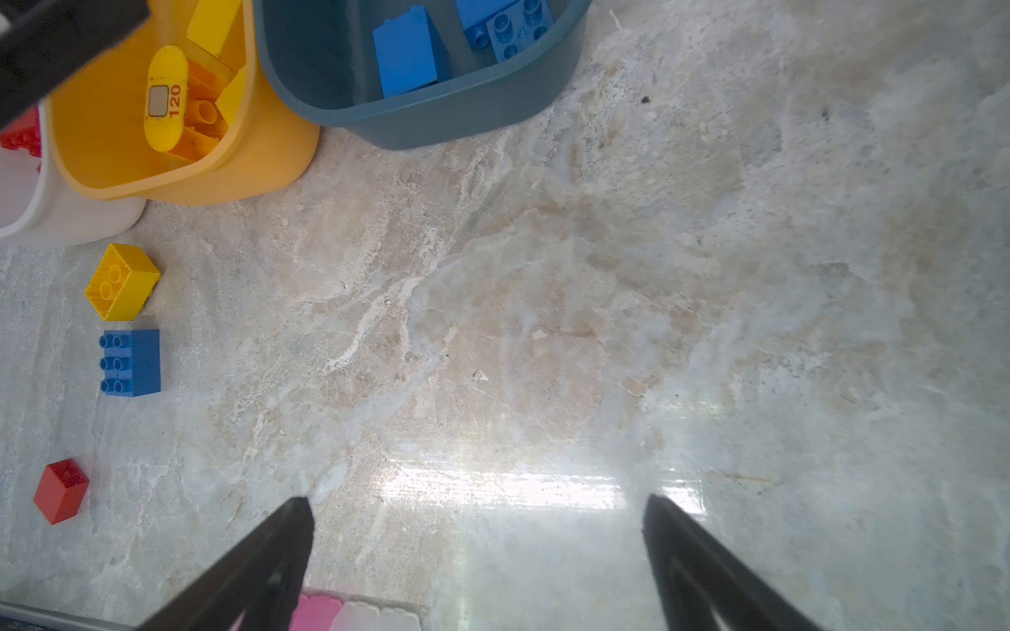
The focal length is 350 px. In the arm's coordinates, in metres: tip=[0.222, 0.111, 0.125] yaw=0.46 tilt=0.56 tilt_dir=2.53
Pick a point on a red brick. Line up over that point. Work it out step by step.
Red brick: pixel (61, 490)
Where the gripper would land: (533, 412)
Error right in the picture ≈ -0.402 m
Error up in the picture ≈ -0.086 m
Picture right, in the arm's axes = (cos(yaw), sin(yaw)) = (cos(0.46), sin(0.46)) = (0.896, 0.444)
Picture up, in the arm's axes = (-sin(yaw), cos(yaw)) = (-0.444, 0.896)
Move = error right × picture right + error up × picture up = -0.402 × (0.896, 0.444) + (-0.086) × (-0.444, 0.896) = (-0.322, -0.256) m
New position = tip + move = (0.222, 0.111) + (-0.322, -0.256) = (-0.100, -0.145) m
Length of the move = √((-0.322)² + (-0.256)²) = 0.411 m
Lined up already (within 0.02 m)? 0.411 ≥ 0.02, so no
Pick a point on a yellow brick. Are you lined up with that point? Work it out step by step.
Yellow brick: pixel (122, 282)
Where the gripper would land: (533, 412)
Error right in the picture ≈ -0.307 m
Error up in the picture ≈ 0.078 m
Picture right, in the arm's axes = (cos(yaw), sin(yaw)) = (cos(0.46), sin(0.46)) = (0.896, 0.444)
Picture up, in the arm's axes = (-sin(yaw), cos(yaw)) = (-0.444, 0.896)
Move = error right × picture right + error up × picture up = -0.307 × (0.896, 0.444) + 0.078 × (-0.444, 0.896) = (-0.310, -0.066) m
New position = tip + move = (0.222, 0.111) + (-0.310, -0.066) = (-0.088, 0.045) m
Length of the move = √((-0.310)² + (-0.066)²) = 0.317 m
Lined up (within 0.02 m)? 0.317 ≥ 0.02, so no
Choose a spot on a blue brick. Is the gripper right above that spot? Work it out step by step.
Blue brick: pixel (130, 362)
Where the gripper would land: (533, 412)
Error right in the picture ≈ -0.303 m
Error up in the picture ≈ 0.021 m
Picture right, in the arm's axes = (cos(yaw), sin(yaw)) = (cos(0.46), sin(0.46)) = (0.896, 0.444)
Picture up, in the arm's axes = (-sin(yaw), cos(yaw)) = (-0.444, 0.896)
Move = error right × picture right + error up × picture up = -0.303 × (0.896, 0.444) + 0.021 × (-0.444, 0.896) = (-0.281, -0.116) m
New position = tip + move = (0.222, 0.111) + (-0.281, -0.116) = (-0.059, -0.005) m
Length of the move = √((-0.281)² + (-0.116)²) = 0.304 m
Lined up (within 0.02 m)? 0.304 ≥ 0.02, so no
